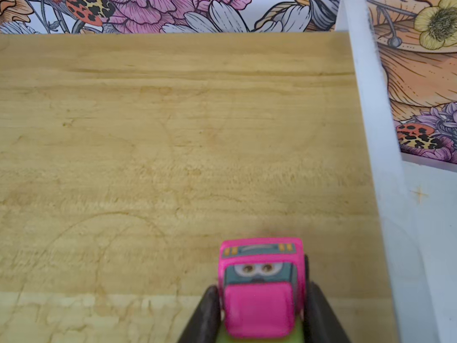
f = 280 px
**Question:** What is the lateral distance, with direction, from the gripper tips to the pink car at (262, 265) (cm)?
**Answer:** Right 0.1 centimetres.

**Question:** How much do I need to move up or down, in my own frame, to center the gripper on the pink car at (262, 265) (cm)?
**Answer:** Up 1.6 centimetres.

